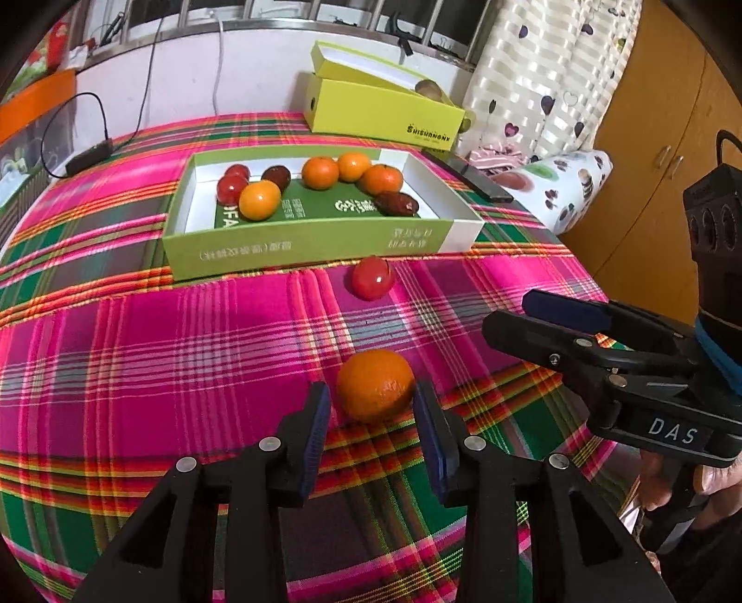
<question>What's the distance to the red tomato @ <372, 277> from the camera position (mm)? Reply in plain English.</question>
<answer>Maybe 174 mm.</answer>
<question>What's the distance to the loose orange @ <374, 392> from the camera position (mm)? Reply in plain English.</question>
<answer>Maybe 116 mm.</answer>
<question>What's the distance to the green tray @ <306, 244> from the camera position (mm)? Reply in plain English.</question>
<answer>Maybe 177 mm.</answer>
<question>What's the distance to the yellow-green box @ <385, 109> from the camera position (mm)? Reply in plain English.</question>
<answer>Maybe 387 mm.</answer>
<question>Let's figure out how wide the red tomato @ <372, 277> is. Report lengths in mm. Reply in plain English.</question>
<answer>Somewhere near 29 mm.</answer>
